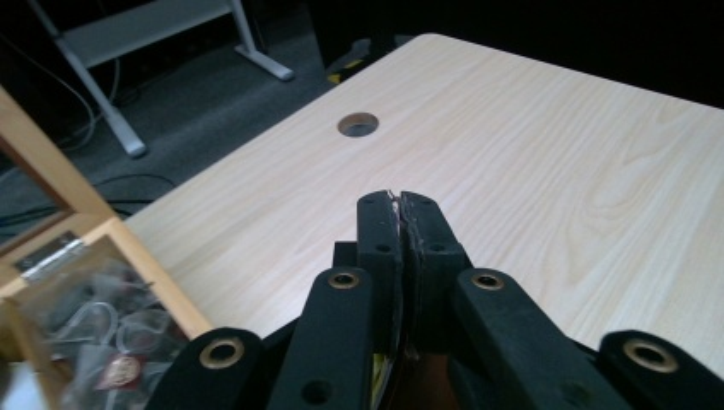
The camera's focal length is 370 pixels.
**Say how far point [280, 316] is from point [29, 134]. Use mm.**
Approximately 211 millimeters.

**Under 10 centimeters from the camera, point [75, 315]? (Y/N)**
N.

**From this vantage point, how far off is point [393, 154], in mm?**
Approximately 403 millimeters.

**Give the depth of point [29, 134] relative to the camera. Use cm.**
Approximately 24.3 centimeters.

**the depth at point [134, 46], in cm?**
Approximately 165.9 centimeters.

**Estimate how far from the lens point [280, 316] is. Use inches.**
Approximately 11.4 inches.

